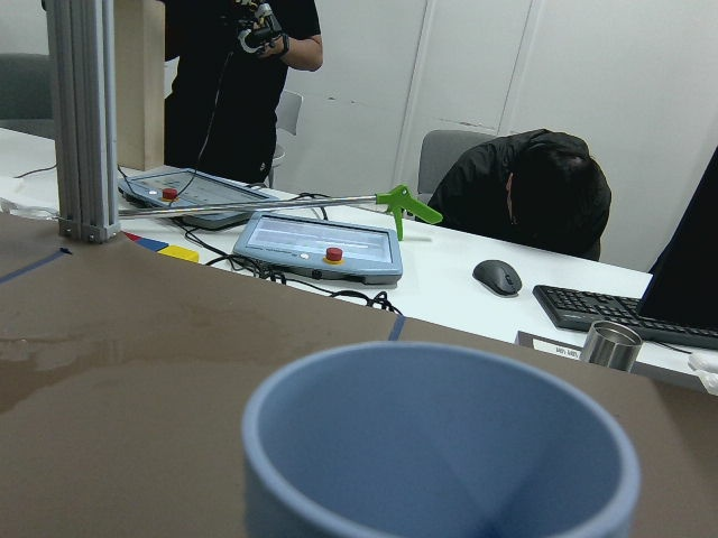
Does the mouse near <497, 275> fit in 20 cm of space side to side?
Yes
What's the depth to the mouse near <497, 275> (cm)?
97.9 cm
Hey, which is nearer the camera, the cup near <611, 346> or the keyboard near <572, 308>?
The cup
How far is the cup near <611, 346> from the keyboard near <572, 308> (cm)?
26.8 cm
